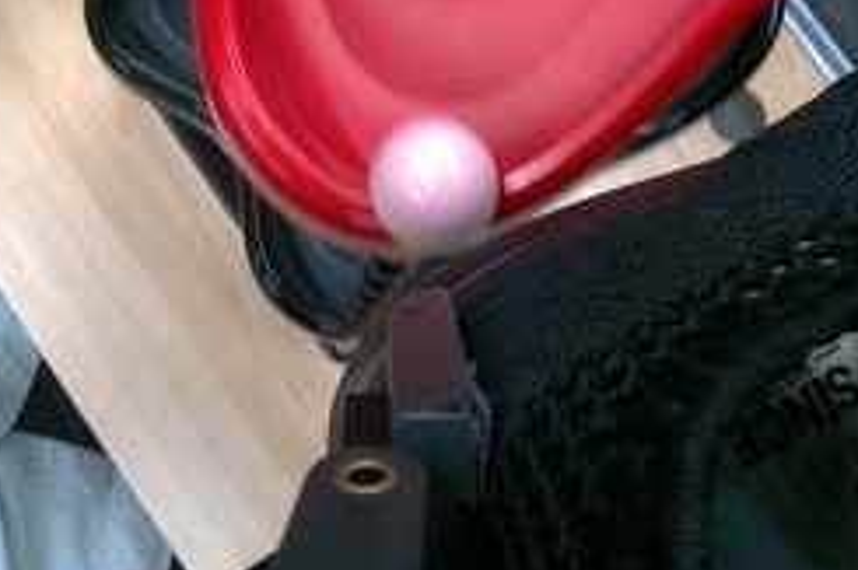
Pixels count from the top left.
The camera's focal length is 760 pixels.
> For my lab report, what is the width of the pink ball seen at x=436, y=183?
1.3 inches
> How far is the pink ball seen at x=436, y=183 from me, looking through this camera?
7.4 inches
